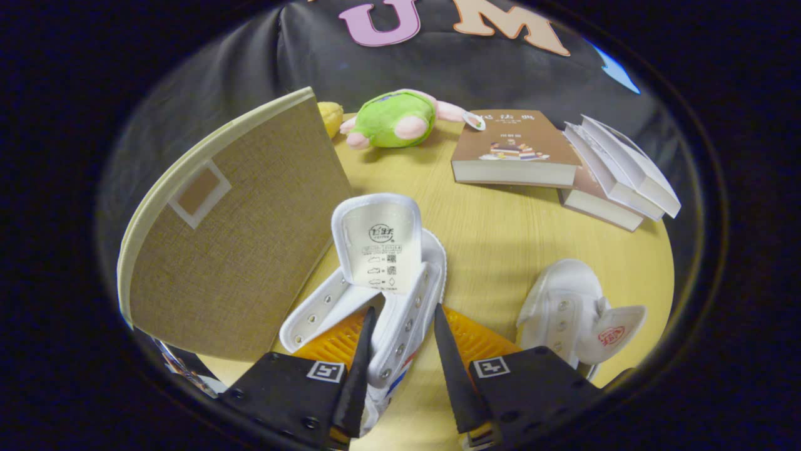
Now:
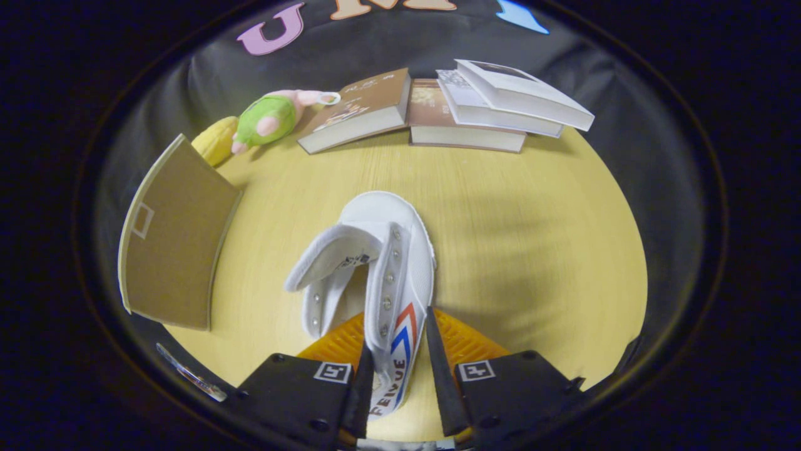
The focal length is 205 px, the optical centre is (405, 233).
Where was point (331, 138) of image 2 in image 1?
[494, 173]
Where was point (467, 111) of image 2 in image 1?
[618, 188]
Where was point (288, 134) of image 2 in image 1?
[415, 145]
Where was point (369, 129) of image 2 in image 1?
[541, 178]
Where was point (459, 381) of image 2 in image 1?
on the gripper
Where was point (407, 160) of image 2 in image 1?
[566, 221]
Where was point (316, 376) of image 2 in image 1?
on the gripper
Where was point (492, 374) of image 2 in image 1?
on the gripper
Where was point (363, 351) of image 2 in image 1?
on the gripper
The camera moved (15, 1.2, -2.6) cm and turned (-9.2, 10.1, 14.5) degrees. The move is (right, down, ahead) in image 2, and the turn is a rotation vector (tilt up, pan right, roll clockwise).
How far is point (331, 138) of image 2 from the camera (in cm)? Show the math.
In image 1: (494, 173)
Lens distortion: too large to triangulate
Depth by eye ~ 25.1 cm
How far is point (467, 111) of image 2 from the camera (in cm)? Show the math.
In image 1: (618, 188)
Lens distortion: too large to triangulate
Depth by eye ~ 19.8 cm
